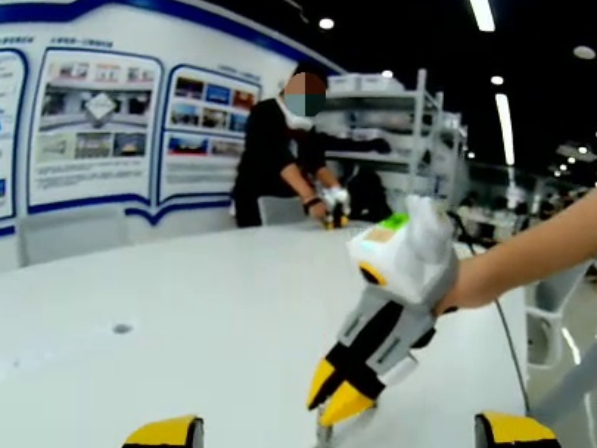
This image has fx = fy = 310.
**Question:** I'd like to know the distance between point x=171, y=363 and point x=338, y=447. Give it in mm.
**Answer:** 258

**Question:** If I'm looking through this camera, how far away is point x=442, y=285, in mm?
**Answer:** 223

**Question:** What's the range from the camera to point x=569, y=326, in mm?
**Answer:** 1863

**Question:** I want to know how far point x=332, y=115 is from the camera. Give it in mm.
**Answer:** 3473

